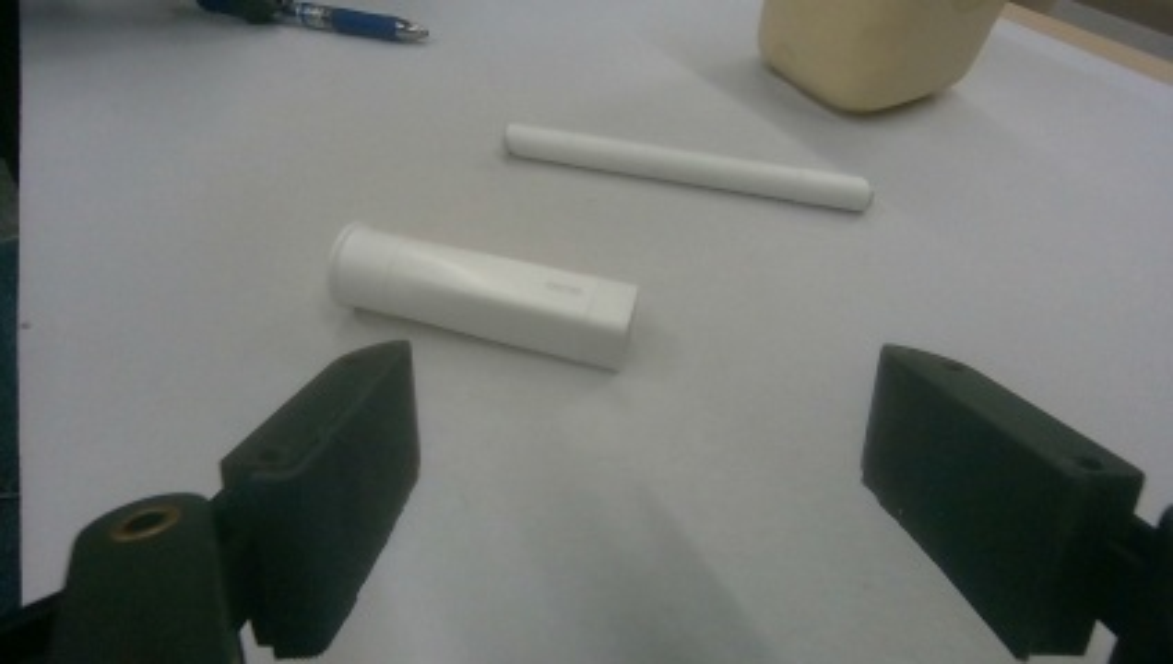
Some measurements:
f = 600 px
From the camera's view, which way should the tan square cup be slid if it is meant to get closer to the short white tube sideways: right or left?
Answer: Left
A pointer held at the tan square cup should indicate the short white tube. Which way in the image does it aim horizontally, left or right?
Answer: Left
